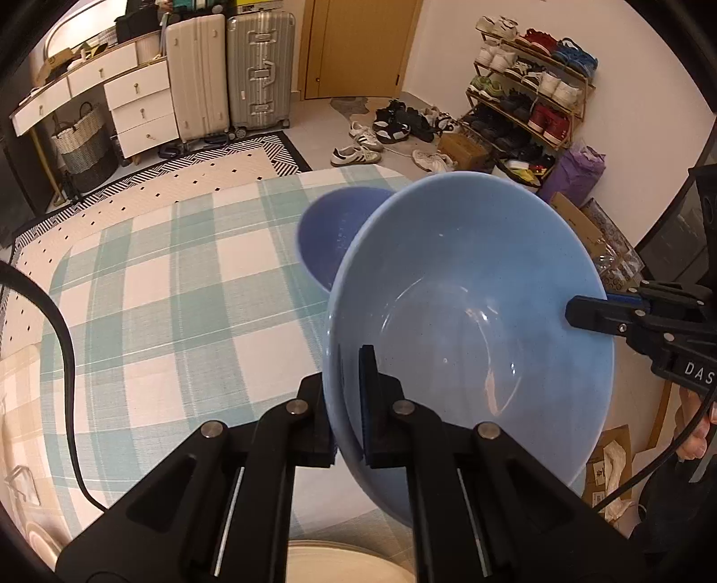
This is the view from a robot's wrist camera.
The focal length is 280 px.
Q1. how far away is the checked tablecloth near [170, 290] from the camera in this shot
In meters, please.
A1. 0.364

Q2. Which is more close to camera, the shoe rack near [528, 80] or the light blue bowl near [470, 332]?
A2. light blue bowl

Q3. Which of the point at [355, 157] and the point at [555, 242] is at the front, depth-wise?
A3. point at [555, 242]

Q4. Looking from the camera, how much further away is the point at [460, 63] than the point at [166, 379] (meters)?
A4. 1.496

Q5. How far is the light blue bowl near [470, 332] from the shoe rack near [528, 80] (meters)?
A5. 1.833

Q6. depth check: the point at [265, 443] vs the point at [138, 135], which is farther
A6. point at [138, 135]

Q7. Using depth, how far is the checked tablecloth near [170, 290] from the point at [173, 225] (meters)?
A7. 0.150

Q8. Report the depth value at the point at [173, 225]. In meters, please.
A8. 0.436

